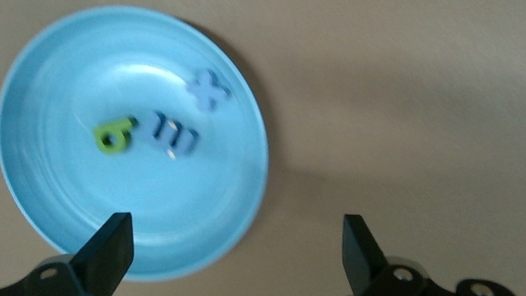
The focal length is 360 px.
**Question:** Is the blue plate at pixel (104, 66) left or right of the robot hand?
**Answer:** left

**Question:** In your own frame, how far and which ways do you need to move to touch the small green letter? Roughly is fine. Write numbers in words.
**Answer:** left by ten centimetres, then up by two centimetres, then forward by eleven centimetres

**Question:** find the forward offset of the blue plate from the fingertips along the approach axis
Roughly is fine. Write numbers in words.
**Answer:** ten centimetres

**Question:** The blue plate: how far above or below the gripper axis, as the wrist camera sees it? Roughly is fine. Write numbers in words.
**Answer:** up by eight centimetres

